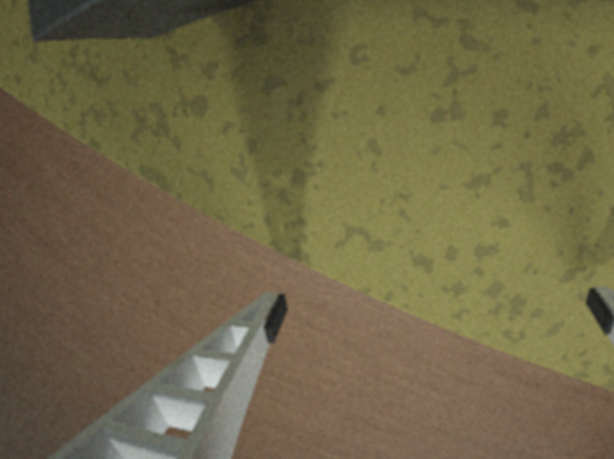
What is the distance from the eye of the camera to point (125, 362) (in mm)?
1244

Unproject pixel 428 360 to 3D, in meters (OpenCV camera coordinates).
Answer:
(0.292, 0.335, 0.946)

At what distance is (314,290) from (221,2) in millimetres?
864

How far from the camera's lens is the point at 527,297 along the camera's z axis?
118mm

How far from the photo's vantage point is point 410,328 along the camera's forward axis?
917 mm

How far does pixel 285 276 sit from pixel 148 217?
14.84 inches

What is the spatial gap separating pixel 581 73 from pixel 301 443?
53.05 inches

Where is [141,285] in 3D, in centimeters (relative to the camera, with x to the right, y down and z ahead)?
(-47.0, 15.7, 106.9)

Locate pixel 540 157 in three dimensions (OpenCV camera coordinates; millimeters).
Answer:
(66, -21, 99)

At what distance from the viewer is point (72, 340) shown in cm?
129.3

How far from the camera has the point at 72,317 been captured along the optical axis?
1233 mm

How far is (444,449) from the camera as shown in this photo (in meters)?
1.088

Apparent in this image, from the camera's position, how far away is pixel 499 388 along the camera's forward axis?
94.2 centimetres

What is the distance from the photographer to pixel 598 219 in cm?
10.1

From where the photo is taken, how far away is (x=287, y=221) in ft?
0.416
